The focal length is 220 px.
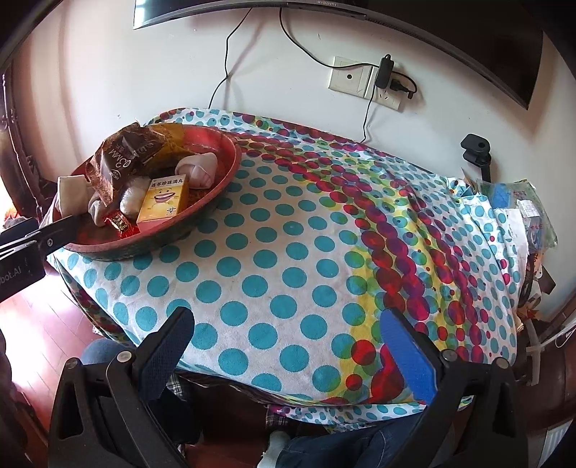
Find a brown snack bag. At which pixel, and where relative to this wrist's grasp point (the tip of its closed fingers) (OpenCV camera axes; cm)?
(119, 162), offset (-22.4, -14.6, 8.7)

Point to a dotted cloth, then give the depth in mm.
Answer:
(288, 252), 243 mm

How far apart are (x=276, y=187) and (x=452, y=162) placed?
490 millimetres

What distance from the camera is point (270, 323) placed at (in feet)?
0.619

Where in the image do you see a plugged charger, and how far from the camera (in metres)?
(383, 75), 0.317 metres

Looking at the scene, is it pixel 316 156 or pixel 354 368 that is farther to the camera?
pixel 316 156

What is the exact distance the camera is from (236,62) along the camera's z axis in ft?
1.313

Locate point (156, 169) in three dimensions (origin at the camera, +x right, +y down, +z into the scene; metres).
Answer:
(-0.201, -0.115, 0.283)

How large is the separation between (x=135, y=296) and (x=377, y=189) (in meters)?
0.390

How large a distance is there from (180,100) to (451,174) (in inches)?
31.49

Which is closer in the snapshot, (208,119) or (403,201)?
(403,201)

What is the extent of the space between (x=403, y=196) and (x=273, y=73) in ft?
1.330

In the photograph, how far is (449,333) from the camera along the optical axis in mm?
194

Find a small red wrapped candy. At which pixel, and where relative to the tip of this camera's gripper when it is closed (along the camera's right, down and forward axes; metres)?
(119, 221), offset (-0.203, -0.064, 0.081)

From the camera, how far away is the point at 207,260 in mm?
222

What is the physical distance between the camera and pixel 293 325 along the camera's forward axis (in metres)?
0.190

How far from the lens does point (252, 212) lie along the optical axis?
277 millimetres

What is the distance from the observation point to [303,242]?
0.840 ft

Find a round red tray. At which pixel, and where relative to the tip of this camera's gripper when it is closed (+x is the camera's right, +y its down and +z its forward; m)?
(230, 172), offset (-0.072, -0.126, 0.131)

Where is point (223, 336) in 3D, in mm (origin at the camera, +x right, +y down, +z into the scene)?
(-55, 79, 174)

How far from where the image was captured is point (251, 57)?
38.7 centimetres

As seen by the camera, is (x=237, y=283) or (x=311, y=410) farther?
(x=311, y=410)
